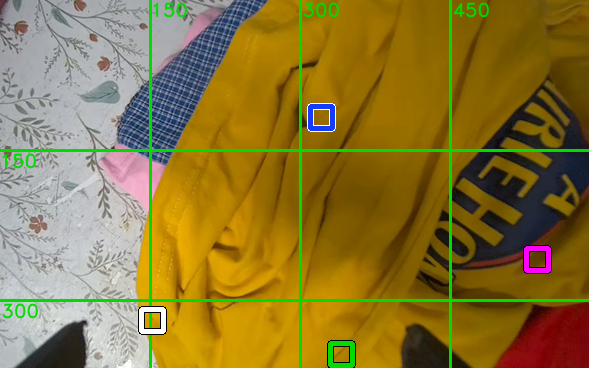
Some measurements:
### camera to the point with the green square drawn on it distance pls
Approximately 201 millimeters.

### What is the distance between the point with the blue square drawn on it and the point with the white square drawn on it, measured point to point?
Approximately 173 millimeters.

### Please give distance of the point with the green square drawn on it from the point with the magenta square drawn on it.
Approximately 111 millimeters.

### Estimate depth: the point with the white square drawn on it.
Approximately 218 millimeters.

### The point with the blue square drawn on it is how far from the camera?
Approximately 176 millimeters.

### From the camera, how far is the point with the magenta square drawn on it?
Approximately 180 millimeters.

